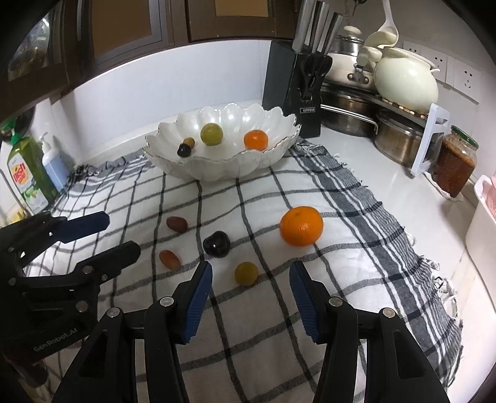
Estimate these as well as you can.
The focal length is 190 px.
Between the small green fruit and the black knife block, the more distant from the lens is the black knife block.
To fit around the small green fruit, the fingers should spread 0.023 m.
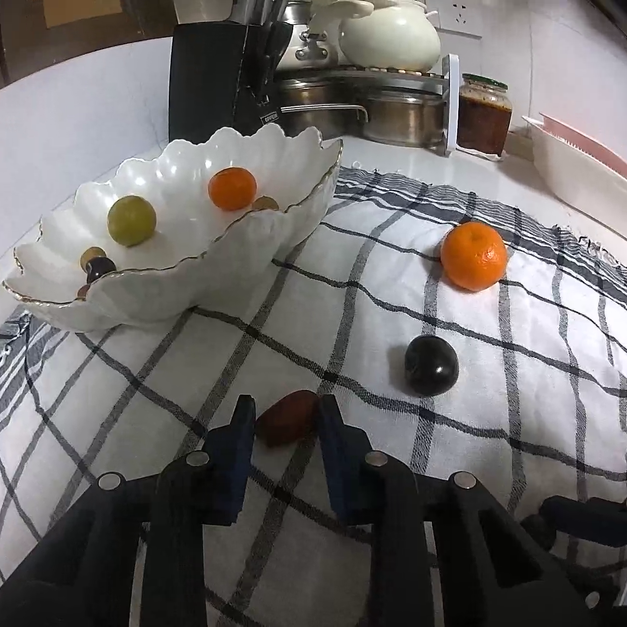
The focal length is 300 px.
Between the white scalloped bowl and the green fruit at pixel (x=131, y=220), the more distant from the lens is the green fruit.
